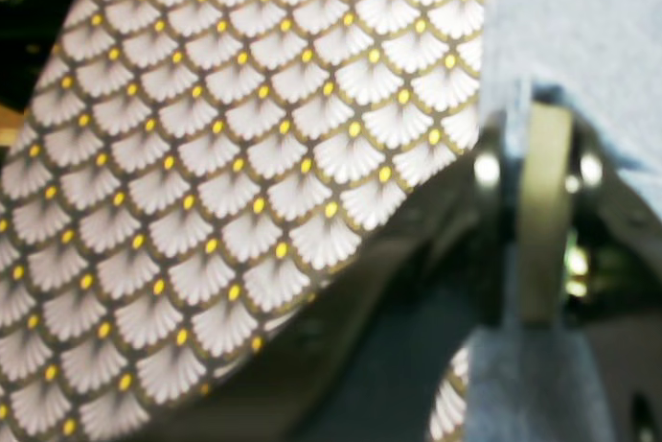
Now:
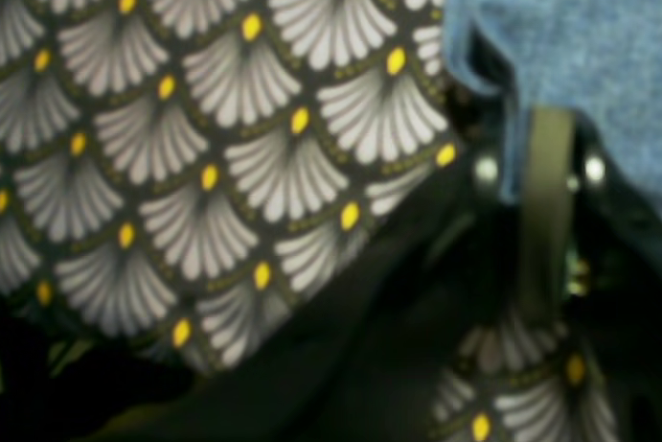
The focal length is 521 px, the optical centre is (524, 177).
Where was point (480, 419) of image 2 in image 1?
out of view
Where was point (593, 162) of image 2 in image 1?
moved
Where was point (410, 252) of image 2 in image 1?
on the gripper
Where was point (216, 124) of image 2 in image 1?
out of view
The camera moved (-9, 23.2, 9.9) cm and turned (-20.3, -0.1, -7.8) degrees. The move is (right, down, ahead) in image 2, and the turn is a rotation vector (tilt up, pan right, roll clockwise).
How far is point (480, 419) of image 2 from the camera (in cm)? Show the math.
In image 1: out of view, so can't triangulate
Depth by eye: about 11.9 cm
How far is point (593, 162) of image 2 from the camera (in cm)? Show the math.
In image 1: it moved, so can't triangulate
Depth by eye: about 9.7 cm
